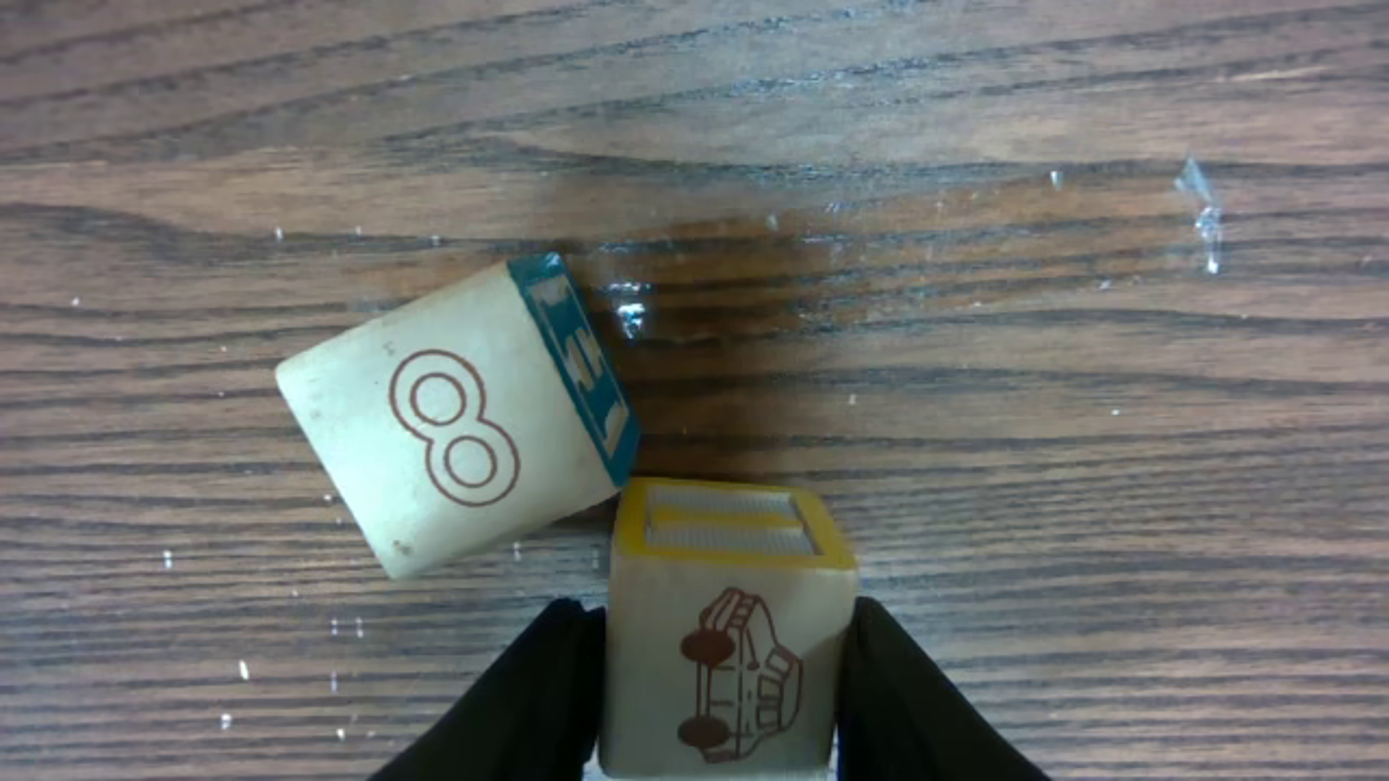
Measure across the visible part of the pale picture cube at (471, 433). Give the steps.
Physical size ~ 2.9 cm
Opposite edges: (412, 302), (518, 535)
Size in pixels = sqrt((518 - 412)**2 + (535 - 302)**2) = 256 px
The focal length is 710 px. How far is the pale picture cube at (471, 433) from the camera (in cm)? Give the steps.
Depth = focal length * physical size / size in pixels = 710 * 2.9 / 256 = 8.0 cm
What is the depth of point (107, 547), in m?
0.117
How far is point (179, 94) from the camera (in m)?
0.103
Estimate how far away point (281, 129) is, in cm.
10.4
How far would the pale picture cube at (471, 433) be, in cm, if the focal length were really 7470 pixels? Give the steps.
Depth = focal length * physical size / size in pixels = 7470 * 2.9 / 256 = 84.6 cm
